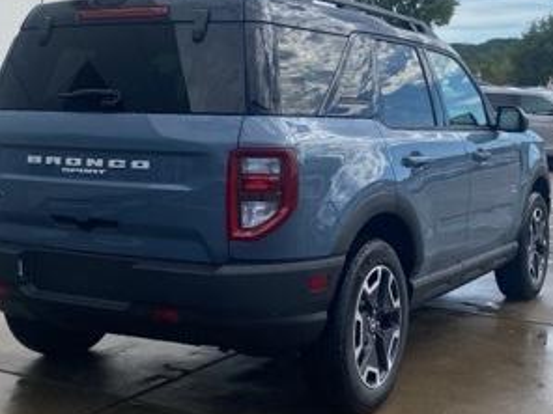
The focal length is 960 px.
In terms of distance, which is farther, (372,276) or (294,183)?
(372,276)

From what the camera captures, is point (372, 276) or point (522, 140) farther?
point (522, 140)

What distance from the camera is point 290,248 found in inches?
167

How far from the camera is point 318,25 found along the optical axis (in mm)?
4762

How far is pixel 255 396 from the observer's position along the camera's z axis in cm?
521

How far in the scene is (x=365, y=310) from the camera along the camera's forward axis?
16.0 ft

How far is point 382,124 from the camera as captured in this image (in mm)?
5078

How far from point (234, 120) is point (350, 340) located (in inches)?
48.5

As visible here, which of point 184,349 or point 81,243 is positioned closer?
point 81,243

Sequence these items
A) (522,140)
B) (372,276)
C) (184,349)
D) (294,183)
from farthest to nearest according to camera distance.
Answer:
(522,140) > (184,349) > (372,276) > (294,183)

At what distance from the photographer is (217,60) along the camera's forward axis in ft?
14.2

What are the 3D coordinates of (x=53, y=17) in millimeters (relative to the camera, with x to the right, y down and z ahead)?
(-1138, -966, 4847)

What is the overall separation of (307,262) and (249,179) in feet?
1.57

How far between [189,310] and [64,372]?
1610 millimetres

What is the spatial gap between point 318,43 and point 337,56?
164 mm

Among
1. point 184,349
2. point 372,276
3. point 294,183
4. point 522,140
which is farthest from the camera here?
point 522,140

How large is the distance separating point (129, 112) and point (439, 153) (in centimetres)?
197

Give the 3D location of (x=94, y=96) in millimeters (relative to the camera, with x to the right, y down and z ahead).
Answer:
(-872, -532, 4574)

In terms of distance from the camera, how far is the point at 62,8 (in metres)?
4.83

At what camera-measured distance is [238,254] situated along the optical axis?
4.19 meters

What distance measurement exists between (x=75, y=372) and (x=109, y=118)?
1.78 m

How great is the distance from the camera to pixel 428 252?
17.8ft

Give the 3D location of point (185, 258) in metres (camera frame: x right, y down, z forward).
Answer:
(-0.40, 0.22, 4.25)
